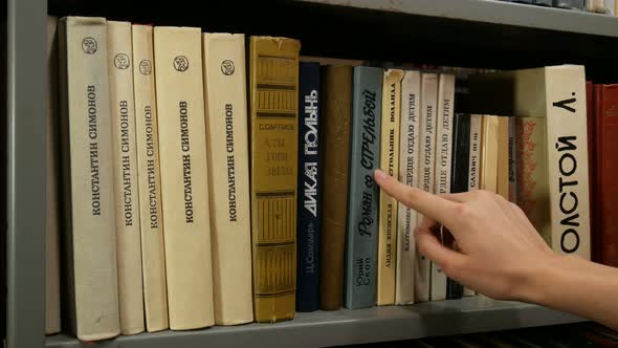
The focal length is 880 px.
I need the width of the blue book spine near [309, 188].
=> about 0.6 in
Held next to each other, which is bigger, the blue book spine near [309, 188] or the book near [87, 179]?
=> the book
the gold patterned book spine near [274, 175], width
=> about 1.2 in
